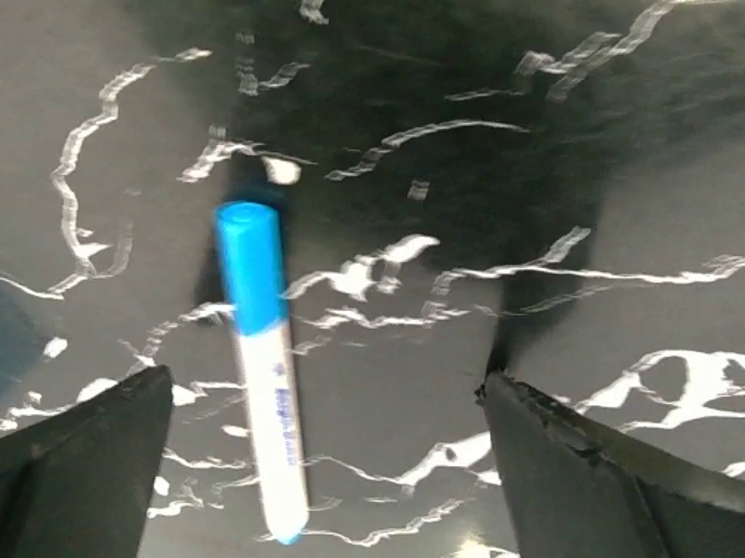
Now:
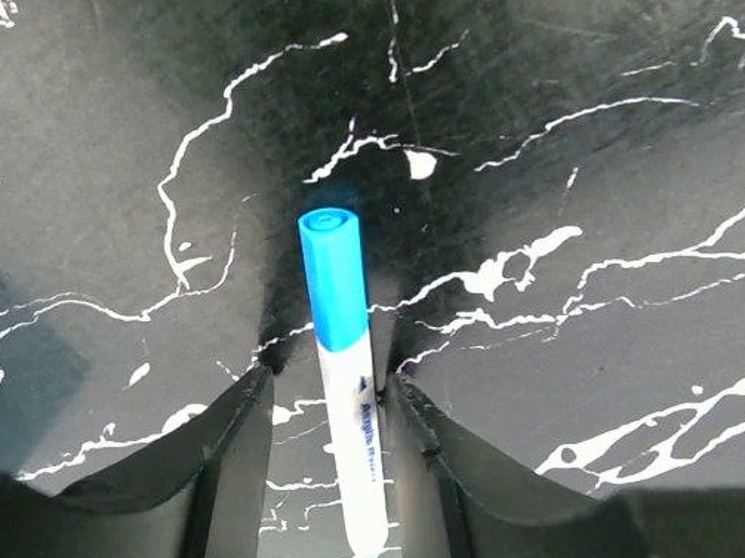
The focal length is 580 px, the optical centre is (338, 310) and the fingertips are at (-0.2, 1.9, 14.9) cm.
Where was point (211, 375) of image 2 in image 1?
[118, 353]
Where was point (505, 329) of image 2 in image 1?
[379, 329]
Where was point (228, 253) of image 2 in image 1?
[126, 242]
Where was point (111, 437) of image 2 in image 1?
[37, 405]
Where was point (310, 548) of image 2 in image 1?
[226, 526]
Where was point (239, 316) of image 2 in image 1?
[139, 300]
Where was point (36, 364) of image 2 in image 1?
out of view
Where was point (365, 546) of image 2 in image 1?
[282, 528]
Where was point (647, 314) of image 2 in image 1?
[506, 323]
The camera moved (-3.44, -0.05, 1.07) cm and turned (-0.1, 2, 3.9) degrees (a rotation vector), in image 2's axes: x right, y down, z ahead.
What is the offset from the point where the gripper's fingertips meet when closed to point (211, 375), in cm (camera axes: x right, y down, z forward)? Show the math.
Match in image 1: (118, 353)
Lens distortion: small
Corrected for the turn = (118, 353) rotated by (0.1, -2, -3.9) degrees = (98, 368)
Parallax in x = 98 - 211 = -113 px
Pixels from centre = 98 - 338 = -240 px
Depth = (focal length × move right - pixels from centre × move ahead) / parallax = (580 × (-3.44) - (-240) × 1.07) / (-113) = (-1995.2 - (-256.8)) / (-113) = -1738.4 / (-113) = 15.4 cm
Right of the camera = (x - centre x) × depth / focal length = (211 - 338) × 15.4 / 580 = -3.4 cm
Down from the camera = (y - centre y) × depth / focal length = (375 - 310) × 15.4 / 580 = 1.7 cm
Offset = (right, down, depth) - fingertips = (-3.4, 1.7, 15.4) - (-0.2, 1.9, 14.9) = (-3.2, -0.2, 0.5) cm
Between the fingers? maybe
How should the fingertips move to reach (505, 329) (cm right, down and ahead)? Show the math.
Match in image 1: (379, 329)
Lens distortion: small
Corrected for the turn = (379, 329) rotated by (0.1, -2, -3.9) degrees = (360, 326)
Parallax in x = 360 - 505 = -145 px
Pixels from centre = 360 - 338 = 22 px
Depth = (focal length × move right - pixels from centre × move ahead) / parallax = (580 × (-3.44) - 22 × 1.07) / (-145) = (-1995.2 - 23.54) / (-145) = -2018.74 / (-145) = 13.9 cm
Right of the camera = (x - centre x) × depth / focal length = (505 - 338) × 13.9 / 580 = 4.0 cm
Down from the camera = (y - centre y) × depth / focal length = (329 - 310) × 13.9 / 580 = 0.5 cm
Offset = (right, down, depth) - fingertips = (4.0, 0.5, 13.9) - (-0.2, 1.9, 14.9) = (4.2, -1.4, -1.0) cm
Between the fingers? maybe
